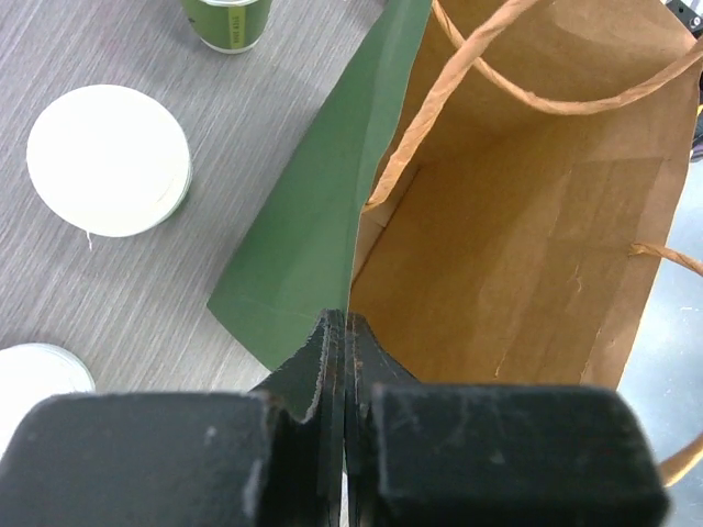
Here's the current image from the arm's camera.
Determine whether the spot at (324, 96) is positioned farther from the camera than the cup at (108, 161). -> Yes.
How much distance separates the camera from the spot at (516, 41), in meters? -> 0.217 meters.
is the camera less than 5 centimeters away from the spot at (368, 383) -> No.
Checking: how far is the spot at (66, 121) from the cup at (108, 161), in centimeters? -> 3.2 centimeters.
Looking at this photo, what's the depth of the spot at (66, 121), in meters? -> 0.247 meters.
